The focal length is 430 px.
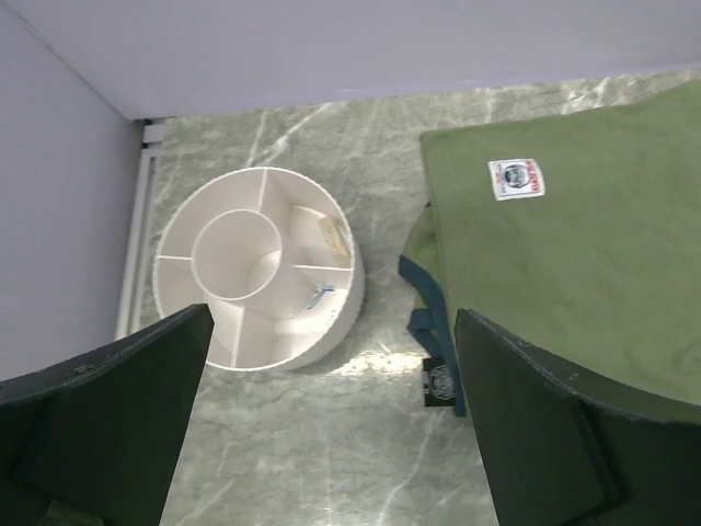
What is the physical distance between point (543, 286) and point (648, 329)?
8.1 cm

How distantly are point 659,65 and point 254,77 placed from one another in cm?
37.8

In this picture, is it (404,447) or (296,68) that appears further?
(296,68)

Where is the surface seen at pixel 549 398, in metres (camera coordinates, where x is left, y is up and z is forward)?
(-0.037, -0.025, 0.079)

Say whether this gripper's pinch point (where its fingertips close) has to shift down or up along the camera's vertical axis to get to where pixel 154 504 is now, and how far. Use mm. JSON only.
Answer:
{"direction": "down", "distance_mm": 44}

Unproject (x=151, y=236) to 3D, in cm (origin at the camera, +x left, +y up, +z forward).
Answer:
(20.0, 3.0, 43.2)

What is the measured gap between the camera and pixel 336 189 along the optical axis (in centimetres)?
41.1

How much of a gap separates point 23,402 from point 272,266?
1.081 ft

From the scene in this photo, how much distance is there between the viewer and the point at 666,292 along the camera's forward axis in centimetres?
32.7

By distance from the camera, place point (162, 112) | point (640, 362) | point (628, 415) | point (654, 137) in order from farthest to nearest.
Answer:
point (162, 112)
point (654, 137)
point (640, 362)
point (628, 415)

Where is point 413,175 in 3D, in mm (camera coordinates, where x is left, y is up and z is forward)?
(-60, 84, 402)

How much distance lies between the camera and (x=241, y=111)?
0.454 m

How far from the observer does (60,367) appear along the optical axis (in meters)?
0.089

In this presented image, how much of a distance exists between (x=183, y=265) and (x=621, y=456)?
31.1 centimetres

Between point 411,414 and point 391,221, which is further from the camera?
point 391,221

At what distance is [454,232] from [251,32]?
0.797 feet

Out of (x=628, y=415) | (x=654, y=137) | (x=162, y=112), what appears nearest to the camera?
(x=628, y=415)

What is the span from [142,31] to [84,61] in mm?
82

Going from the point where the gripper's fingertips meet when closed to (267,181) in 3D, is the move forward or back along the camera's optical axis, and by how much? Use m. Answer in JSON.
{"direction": "forward", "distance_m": 0.174}

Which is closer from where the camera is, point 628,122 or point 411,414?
point 411,414

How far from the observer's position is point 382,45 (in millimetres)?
374

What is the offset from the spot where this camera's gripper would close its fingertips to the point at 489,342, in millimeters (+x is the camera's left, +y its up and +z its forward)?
(-43, -3, -36)

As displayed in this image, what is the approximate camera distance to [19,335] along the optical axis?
34.1cm

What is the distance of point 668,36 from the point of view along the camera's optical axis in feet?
1.185

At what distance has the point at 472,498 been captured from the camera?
32.8 centimetres

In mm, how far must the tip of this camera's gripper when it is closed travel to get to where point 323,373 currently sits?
233

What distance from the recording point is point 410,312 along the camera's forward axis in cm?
37.1
